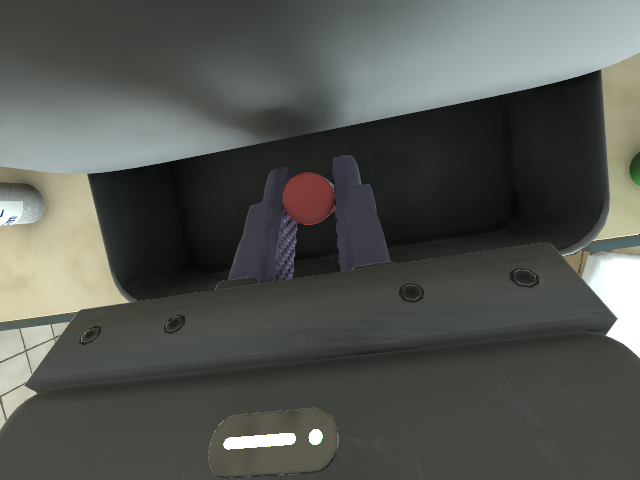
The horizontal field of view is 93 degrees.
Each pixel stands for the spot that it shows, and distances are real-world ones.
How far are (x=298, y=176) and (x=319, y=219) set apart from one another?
18 millimetres

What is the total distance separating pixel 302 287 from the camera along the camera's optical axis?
0.219ft

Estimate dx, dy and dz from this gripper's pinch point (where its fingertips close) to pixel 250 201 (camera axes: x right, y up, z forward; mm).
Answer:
(-54, 2, 98)

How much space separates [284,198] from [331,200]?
0.02 meters

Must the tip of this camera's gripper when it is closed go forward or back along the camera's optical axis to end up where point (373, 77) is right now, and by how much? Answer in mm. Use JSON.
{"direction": "back", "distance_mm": 45}

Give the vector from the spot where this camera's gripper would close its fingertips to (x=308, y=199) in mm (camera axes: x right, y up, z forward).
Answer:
(-2, -14, -33)

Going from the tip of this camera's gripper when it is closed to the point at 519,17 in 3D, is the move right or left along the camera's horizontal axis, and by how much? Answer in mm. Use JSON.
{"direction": "right", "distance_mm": 56}

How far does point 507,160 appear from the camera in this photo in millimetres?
221

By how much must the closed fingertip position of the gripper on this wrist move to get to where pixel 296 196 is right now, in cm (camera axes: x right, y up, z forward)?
(-0.6, -1.3, -3.3)

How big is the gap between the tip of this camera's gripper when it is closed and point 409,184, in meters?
0.11

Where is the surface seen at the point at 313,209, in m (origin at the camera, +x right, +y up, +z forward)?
(-0.002, 0.012, 0.117)

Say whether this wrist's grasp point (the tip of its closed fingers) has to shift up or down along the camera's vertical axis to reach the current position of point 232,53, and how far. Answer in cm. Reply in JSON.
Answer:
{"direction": "up", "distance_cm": 1.8}

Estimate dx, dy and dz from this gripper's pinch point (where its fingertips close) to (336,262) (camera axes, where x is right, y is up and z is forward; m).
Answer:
(0.014, -0.045, 0.062)

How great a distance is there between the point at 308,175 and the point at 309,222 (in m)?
0.02

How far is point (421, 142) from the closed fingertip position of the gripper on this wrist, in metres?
0.12

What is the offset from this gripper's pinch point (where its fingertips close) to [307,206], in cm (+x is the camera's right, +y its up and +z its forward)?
(-0.2, -1.7, -3.3)

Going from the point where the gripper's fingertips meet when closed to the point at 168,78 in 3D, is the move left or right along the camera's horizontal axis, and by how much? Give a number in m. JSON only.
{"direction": "left", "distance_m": 0.039}

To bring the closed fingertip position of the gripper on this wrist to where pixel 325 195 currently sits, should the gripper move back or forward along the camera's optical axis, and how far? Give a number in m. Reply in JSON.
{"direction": "back", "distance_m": 0.034}

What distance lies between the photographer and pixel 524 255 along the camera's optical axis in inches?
2.40

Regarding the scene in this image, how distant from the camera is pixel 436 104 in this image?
0.15m
